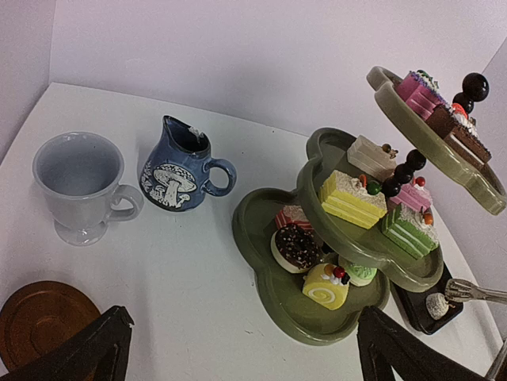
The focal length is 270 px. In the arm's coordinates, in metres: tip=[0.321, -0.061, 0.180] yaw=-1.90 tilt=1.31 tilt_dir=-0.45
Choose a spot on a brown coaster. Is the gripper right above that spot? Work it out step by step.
Brown coaster: pixel (44, 313)
Spot straight below the gripper: (166, 374)
Error right in the image ≈ -0.124 m
Error up in the image ≈ 0.023 m
Image right, in the arm's axes = (cos(yaw), sin(yaw)) = (cos(-1.90), sin(-1.90)) = (-0.323, -0.946)
Image up, in the arm's axes = (-sin(yaw), cos(yaw)) = (0.946, -0.323)
Move = error right × image right + error up × image up = -0.124 × (-0.323, -0.946) + 0.023 × (0.946, -0.323) = (0.062, 0.110) m
Target = tip + move = (0.321, -0.061) + (0.062, 0.110) = (0.383, 0.049) m
Length of the move = √(0.062² + 0.110²) = 0.126 m
Lined up (within 0.02 m)? 0.126 ≥ 0.02, so no
